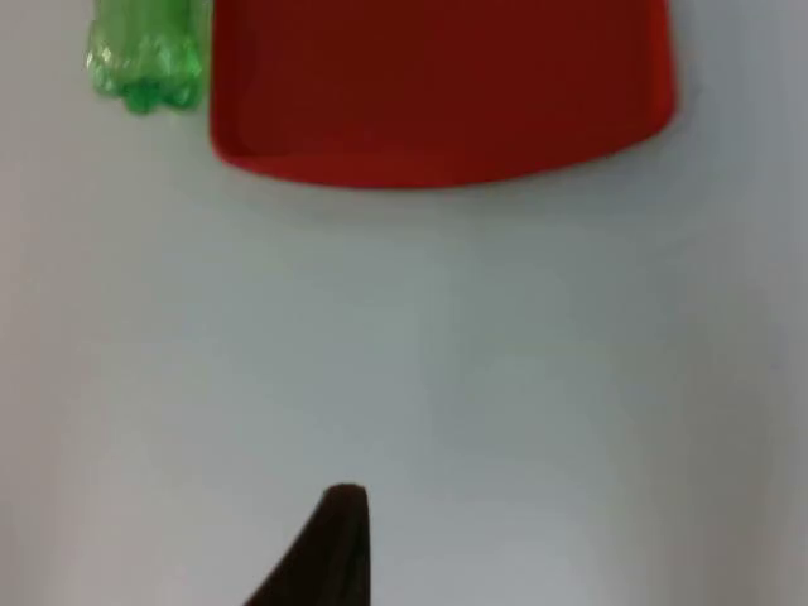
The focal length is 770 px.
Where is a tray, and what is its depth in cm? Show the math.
Location: (441, 87)
Edge pixels: (211, 94), (676, 94)
Size in pixels = 676 − 211 = 465 px
True size ≈ 25.3 cm
Depth = focal length × true size / size in pixels = 770 × 25.3 / 465 = 41.9 cm
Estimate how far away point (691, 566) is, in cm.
35.4
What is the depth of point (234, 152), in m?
0.43
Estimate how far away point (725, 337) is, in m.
0.37
